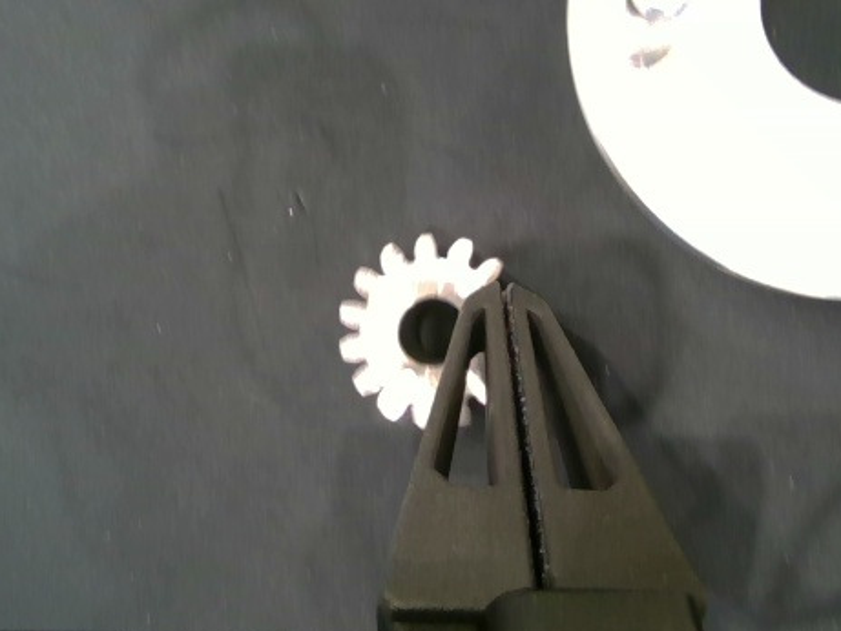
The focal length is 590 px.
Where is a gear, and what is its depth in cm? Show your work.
Pixel: (400, 321)
Endpoints: (367, 394), (437, 253)
Size in pixels = √((437 - 367)² + (394 - 253)²) = 157 px
Actual size ≈ 4.1 cm
Distance = focal length × actual size / size in pixels = 590 × 4.1 / 157 = 15.4 cm
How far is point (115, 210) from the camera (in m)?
0.160
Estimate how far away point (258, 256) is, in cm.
15.8
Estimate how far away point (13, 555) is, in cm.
16.7
